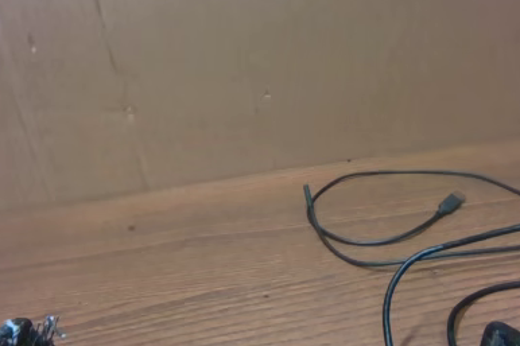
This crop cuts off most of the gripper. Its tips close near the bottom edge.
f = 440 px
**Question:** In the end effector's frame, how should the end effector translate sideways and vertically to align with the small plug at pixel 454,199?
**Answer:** Right 20.1 centimetres, down 14.2 centimetres.

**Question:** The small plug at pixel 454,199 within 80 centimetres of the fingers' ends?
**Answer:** Yes.

